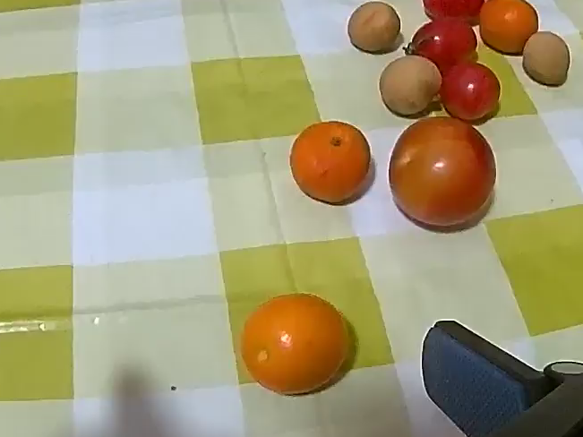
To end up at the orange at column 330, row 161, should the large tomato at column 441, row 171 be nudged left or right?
left

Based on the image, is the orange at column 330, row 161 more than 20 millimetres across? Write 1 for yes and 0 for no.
1

